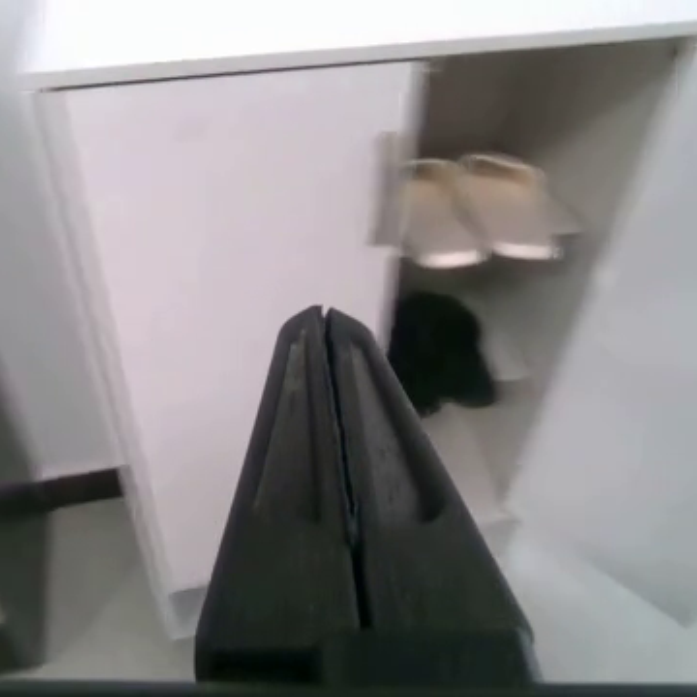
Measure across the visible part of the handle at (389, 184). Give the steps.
True span ≈ 10.3 cm
Edge pixels: (386, 244), (393, 132)
Span in the image = √((393 - 386)² + (244 - 132)²) = 112 px
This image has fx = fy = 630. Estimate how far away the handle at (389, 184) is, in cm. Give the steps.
Distance from the camera = focal length · true span / span in the image = 630 · 10.3 / 112 = 57.9 cm
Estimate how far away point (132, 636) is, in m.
0.972
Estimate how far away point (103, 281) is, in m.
0.546
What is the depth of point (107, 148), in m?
0.472
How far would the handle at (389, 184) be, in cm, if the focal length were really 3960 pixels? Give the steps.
Distance from the camera = focal length · true span / span in the image = 3960 · 10.3 / 112 = 364.2 cm
